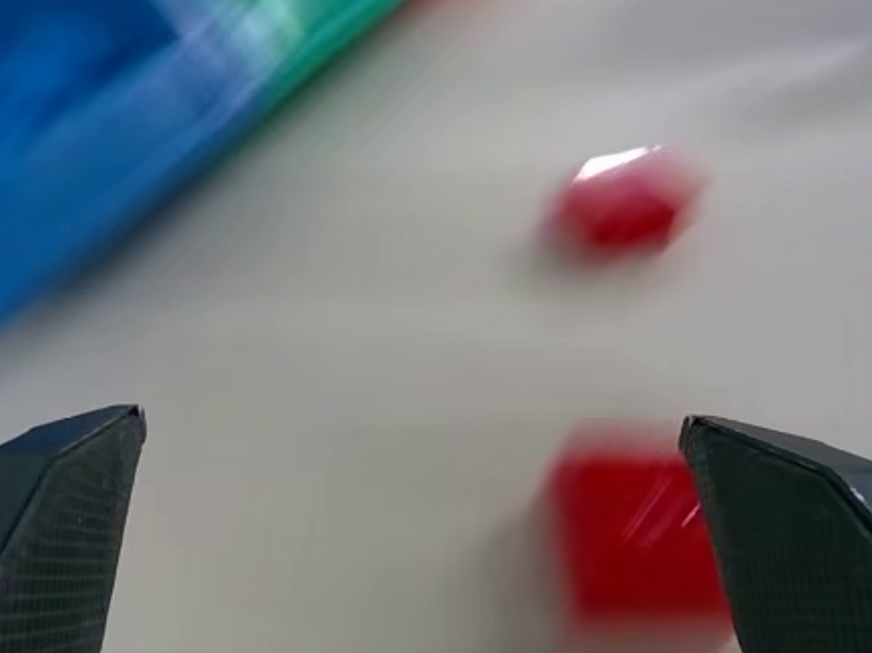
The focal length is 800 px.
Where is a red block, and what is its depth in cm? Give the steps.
Position in the image: (629, 199)
Edges: (555, 211), (699, 192)
Span in pixels = √((699 − 555)² + (211 − 192)²) = 145 px
Actual span ≈ 4.3 cm
Distance = focal length × actual span / span in pixels = 800 × 4.3 / 145 = 23.7 cm
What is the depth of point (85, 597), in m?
0.080
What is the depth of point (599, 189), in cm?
22.7
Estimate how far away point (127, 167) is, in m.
0.191
